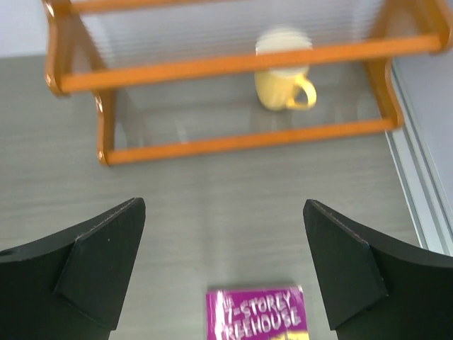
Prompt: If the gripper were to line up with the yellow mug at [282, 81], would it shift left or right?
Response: right

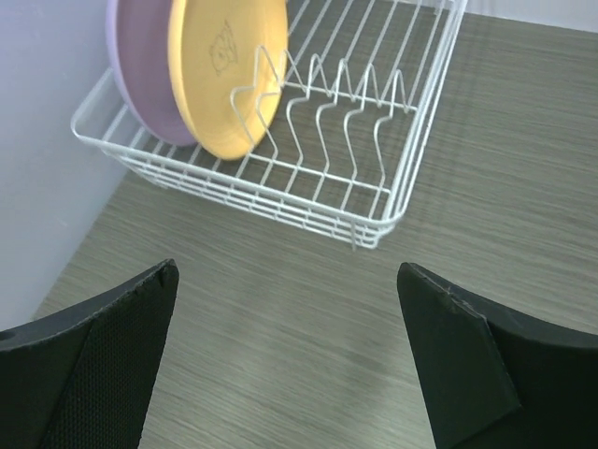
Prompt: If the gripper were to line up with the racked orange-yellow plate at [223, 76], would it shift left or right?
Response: left

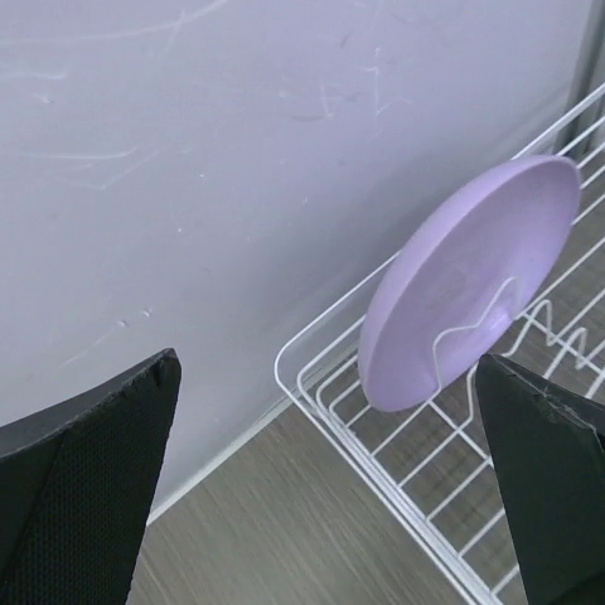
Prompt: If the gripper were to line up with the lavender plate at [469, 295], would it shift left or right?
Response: right

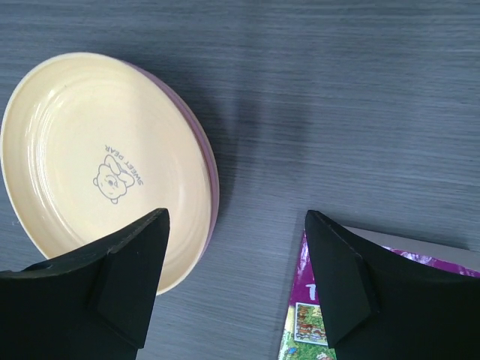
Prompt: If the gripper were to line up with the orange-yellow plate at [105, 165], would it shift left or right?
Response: left

